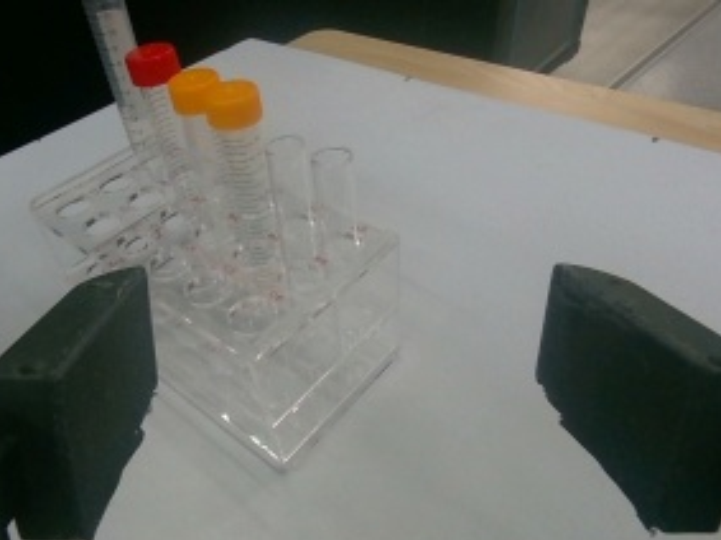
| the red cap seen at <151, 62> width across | 20 mm |
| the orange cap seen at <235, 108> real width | 19 mm |
